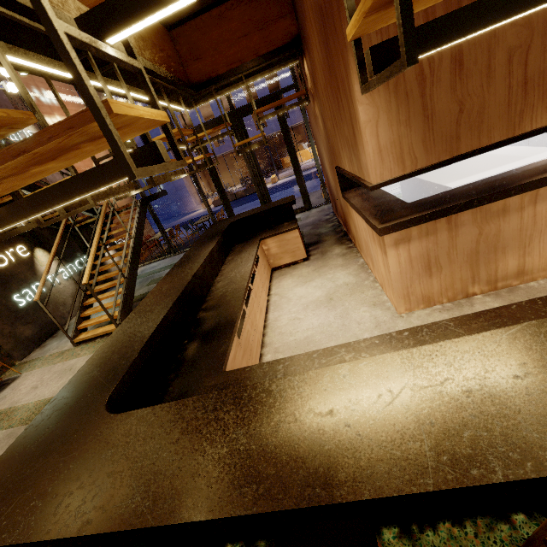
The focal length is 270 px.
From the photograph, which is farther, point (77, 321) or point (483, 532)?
point (77, 321)

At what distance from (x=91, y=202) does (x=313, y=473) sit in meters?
2.12

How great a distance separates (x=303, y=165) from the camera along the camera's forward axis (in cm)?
2564

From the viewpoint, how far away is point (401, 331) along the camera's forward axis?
2.06 meters

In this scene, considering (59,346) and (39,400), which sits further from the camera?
(59,346)

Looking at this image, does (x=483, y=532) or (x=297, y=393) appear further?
(x=483, y=532)

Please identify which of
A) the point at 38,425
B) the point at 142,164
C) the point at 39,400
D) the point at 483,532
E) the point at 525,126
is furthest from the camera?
the point at 39,400

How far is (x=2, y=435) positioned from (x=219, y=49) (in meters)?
6.99

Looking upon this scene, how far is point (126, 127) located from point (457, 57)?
272cm

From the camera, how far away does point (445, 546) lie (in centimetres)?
158

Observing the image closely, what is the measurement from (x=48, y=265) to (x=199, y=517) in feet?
22.3

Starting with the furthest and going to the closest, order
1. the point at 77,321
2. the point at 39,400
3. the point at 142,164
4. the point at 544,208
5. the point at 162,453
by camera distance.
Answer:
the point at 77,321 > the point at 39,400 > the point at 544,208 > the point at 162,453 > the point at 142,164

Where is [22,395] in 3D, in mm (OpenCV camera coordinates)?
(-4514, 2192, 4922)

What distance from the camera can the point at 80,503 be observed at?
1265mm

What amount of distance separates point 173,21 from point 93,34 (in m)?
5.02

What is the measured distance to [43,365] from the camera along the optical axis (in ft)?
18.9

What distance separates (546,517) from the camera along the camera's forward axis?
5.08ft

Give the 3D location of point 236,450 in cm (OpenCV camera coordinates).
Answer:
(-17, 80, 123)

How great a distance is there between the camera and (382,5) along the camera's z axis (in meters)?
0.81

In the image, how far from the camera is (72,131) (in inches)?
33.7

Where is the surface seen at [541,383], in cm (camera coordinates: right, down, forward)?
(102, 42, 104)

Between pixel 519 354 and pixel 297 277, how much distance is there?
163 inches

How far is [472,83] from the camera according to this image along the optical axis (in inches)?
92.4
